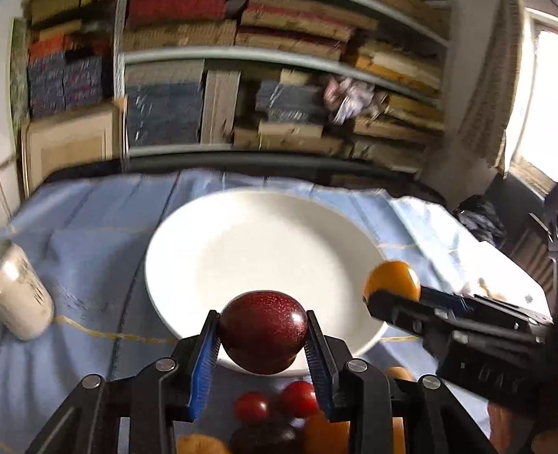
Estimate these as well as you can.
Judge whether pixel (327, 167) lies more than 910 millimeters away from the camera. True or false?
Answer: True.
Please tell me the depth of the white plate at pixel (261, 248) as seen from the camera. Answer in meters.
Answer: Close to 0.304 meters.
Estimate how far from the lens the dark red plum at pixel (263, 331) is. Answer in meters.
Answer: 0.096 meters from the camera.
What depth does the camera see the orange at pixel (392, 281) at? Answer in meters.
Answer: About 0.138 meters.
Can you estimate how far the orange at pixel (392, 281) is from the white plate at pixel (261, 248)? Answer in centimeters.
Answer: About 18.9 centimeters.
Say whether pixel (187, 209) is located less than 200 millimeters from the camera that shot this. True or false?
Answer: False.
